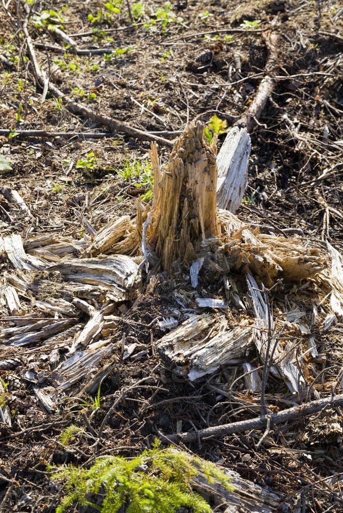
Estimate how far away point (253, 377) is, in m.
2.855
